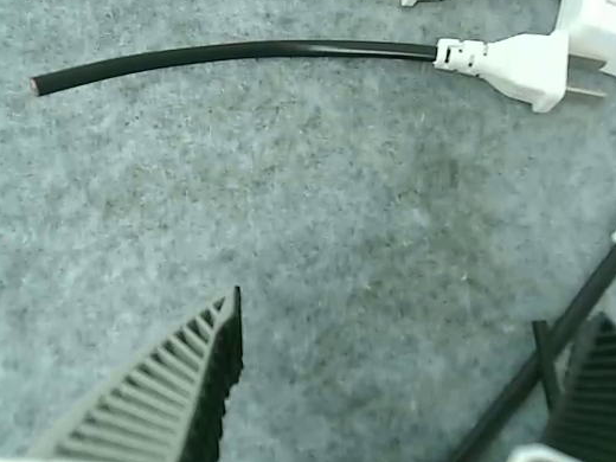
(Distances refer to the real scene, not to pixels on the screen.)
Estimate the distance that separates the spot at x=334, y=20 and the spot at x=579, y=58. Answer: 7.9 centimetres.
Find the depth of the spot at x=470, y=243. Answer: 16.0 centimetres.
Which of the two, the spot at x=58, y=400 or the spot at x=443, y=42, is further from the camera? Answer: The spot at x=443, y=42.
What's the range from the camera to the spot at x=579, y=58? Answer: 16.8 centimetres.
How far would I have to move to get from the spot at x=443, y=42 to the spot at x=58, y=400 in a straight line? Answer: 15.3 centimetres.
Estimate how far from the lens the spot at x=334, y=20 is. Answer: 17.9 centimetres.
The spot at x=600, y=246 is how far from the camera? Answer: 16.1 centimetres.
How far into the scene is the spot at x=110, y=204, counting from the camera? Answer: 15.9 centimetres.
